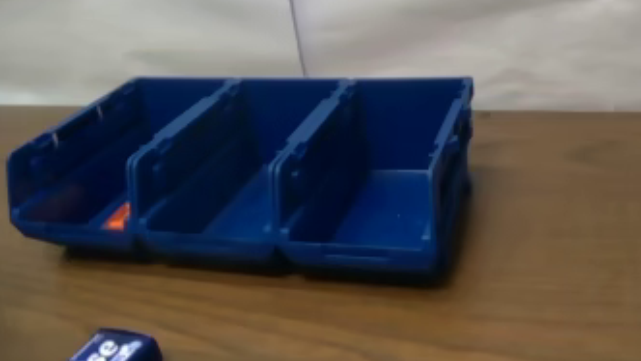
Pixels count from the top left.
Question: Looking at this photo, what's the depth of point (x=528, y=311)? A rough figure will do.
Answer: Approximately 35cm

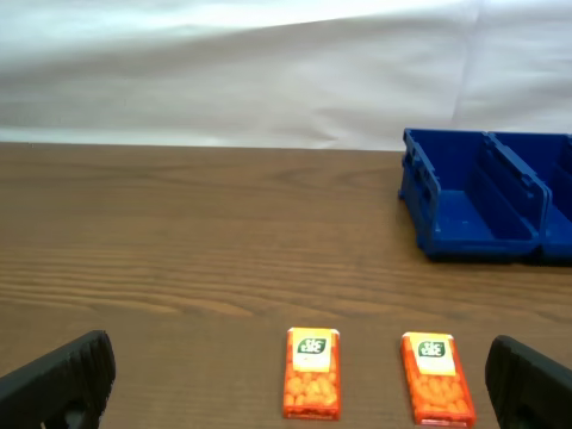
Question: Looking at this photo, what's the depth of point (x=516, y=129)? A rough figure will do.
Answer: Approximately 56cm

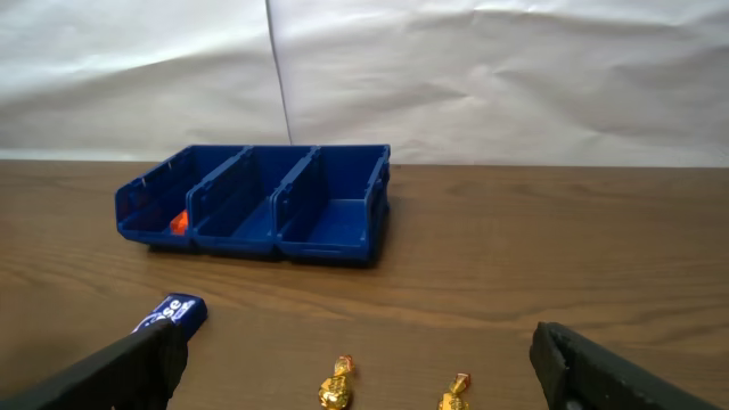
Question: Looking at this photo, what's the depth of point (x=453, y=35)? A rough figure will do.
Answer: Approximately 49cm

